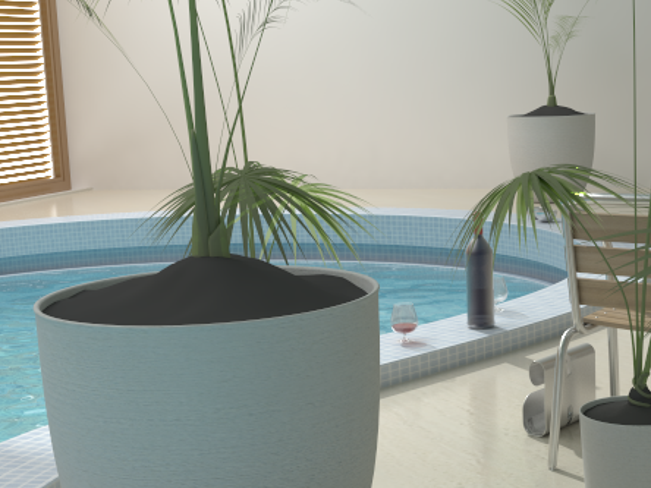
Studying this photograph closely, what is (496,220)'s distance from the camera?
8.87 feet

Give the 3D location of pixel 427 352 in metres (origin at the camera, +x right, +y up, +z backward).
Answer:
(0.35, -0.38, -4.47)

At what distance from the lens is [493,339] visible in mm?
4706

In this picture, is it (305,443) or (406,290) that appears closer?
(305,443)

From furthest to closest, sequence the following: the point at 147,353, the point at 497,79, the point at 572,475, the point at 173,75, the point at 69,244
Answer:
the point at 173,75 → the point at 497,79 → the point at 69,244 → the point at 572,475 → the point at 147,353

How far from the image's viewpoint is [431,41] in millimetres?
10896

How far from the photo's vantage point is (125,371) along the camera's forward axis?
2257 mm

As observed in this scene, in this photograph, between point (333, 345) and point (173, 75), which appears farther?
point (173, 75)

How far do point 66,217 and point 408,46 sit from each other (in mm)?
3362

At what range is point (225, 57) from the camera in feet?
38.3

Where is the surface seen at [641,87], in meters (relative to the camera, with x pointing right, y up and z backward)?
(2.52, 1.25, -10.27)

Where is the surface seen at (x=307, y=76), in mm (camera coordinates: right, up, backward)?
(-153, 1448, -11384)

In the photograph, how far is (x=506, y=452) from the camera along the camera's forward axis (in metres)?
3.55

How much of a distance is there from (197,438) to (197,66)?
694 mm

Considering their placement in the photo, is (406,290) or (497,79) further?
(497,79)

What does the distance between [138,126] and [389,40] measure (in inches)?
101

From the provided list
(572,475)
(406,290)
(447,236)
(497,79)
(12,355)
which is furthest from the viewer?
(497,79)

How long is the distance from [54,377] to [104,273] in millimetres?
6587

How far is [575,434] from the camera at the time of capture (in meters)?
3.68

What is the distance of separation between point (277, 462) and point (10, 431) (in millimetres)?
2957

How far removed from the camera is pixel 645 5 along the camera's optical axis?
10172 mm

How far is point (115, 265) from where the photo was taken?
9172 millimetres

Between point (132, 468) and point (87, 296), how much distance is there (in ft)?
1.53
